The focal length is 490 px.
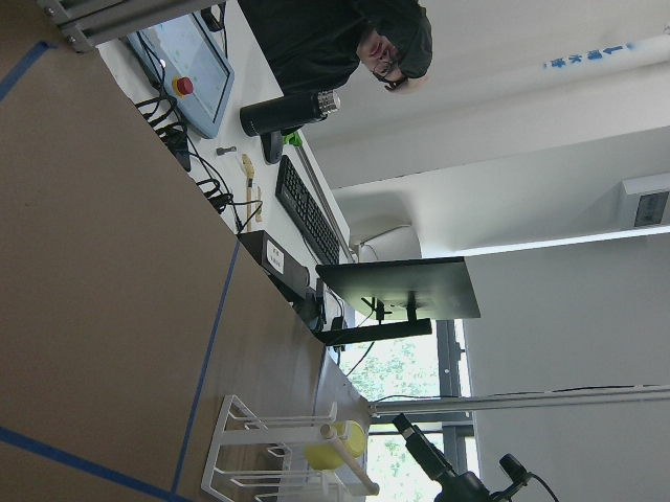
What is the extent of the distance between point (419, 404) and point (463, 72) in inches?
73.94

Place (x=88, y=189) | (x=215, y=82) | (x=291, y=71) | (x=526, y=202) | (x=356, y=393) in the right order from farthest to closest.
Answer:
(x=526, y=202)
(x=291, y=71)
(x=356, y=393)
(x=215, y=82)
(x=88, y=189)

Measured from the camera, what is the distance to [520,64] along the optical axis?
2.458 metres

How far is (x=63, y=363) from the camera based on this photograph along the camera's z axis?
1.522 ft

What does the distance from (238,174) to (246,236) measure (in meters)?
0.153

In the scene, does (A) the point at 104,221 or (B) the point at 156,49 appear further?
(B) the point at 156,49

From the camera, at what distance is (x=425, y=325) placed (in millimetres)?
1195

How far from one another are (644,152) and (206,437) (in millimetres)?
2267

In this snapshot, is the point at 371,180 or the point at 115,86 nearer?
the point at 115,86

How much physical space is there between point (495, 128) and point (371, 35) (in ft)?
3.634

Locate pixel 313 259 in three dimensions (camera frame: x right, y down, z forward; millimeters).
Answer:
(-65, 18, 1431)

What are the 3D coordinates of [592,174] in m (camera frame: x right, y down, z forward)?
(1.206, -0.375, 2.287)

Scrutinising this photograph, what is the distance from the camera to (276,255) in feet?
3.417

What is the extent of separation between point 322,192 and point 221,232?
82.5 cm

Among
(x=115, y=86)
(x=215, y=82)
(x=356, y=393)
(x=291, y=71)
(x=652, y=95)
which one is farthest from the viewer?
(x=652, y=95)

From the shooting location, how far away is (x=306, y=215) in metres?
1.379

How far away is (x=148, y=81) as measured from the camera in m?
0.803

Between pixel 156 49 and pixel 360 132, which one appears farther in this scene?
pixel 360 132

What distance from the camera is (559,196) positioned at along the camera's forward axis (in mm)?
2417

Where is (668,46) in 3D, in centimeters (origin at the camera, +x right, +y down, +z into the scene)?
(143.4, -89.5, 208.0)

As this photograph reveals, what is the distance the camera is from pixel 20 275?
435 millimetres

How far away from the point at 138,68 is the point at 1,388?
563 mm

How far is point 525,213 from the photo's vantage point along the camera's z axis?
2.541m
